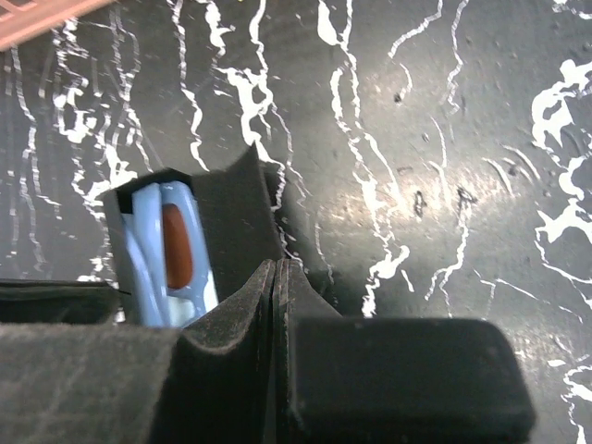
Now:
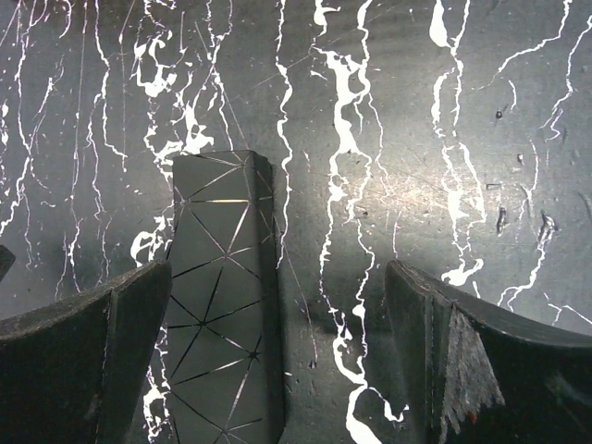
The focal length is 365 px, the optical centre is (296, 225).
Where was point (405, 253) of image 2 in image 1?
[331, 254]
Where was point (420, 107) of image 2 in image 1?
[321, 106]
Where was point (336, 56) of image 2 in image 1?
[236, 73]
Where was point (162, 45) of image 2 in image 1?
[80, 93]
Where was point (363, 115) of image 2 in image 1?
[270, 123]
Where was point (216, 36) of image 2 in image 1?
[127, 75]
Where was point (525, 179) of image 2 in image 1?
[434, 157]
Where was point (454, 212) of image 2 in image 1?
[371, 203]
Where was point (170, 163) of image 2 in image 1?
[100, 203]
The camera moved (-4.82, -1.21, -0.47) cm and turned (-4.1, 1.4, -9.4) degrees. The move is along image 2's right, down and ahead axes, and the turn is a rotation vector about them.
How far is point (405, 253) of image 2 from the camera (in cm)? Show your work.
Match in image 1: (331, 254)
Lens distortion: small
With the camera's turn undone = (331, 254) rotated by (4.1, -1.4, 9.4) degrees = (319, 232)
Shift in x = 319 − 405 = -86 px
Pixels from centre = 319 − 296 = 23 px
Depth = (focal length × move right − pixels from centre × move ahead) / shift = (365 × (-4.82) − 23 × (-0.47)) / (-86) = (-1759.3 − (-10.81)) / (-86) = -1748.49 / (-86) = 20.3 cm
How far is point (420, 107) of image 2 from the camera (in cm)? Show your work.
Match in image 1: (321, 106)
Lens distortion: small
With the camera's turn undone = (321, 106) rotated by (4.1, -1.4, 9.4) degrees = (334, 82)
Shift in x = 334 − 420 = -86 px
Pixels from centre = 334 − 296 = 38 px
Depth = (focal length × move right − pixels from centre × move ahead) / shift = (365 × (-4.82) − 38 × (-0.47)) / (-86) = (-1759.3 − (-17.86)) / (-86) = -1741.44 / (-86) = 20.2 cm
